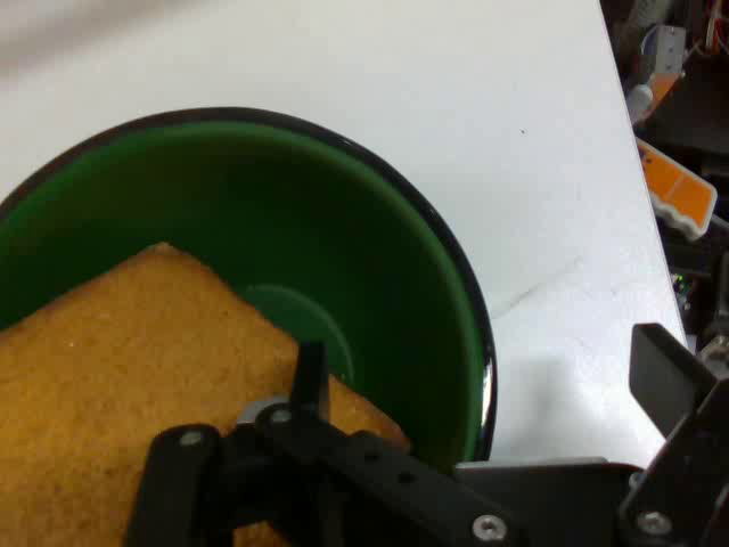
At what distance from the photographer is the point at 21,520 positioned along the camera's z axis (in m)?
0.172

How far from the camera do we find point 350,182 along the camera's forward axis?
21.3cm

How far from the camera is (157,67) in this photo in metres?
0.271

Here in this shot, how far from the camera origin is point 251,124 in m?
0.206

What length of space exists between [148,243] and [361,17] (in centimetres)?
13.0

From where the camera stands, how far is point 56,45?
0.272 metres

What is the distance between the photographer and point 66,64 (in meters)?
0.270

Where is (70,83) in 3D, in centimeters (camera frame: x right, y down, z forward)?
(-11.4, -7.3, 26.8)

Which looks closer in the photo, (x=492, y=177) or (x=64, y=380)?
(x=64, y=380)

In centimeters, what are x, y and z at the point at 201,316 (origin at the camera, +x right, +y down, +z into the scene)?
(-4.9, 1.3, 20.7)

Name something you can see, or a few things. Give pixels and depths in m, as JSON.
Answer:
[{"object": "green bowl", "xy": [375, 263], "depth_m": 0.231}]

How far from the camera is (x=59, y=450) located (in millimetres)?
180

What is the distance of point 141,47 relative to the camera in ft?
0.895

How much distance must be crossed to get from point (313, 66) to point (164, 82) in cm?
5.8

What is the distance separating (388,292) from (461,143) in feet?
0.255

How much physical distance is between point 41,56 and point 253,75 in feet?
0.269

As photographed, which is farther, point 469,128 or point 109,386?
point 469,128
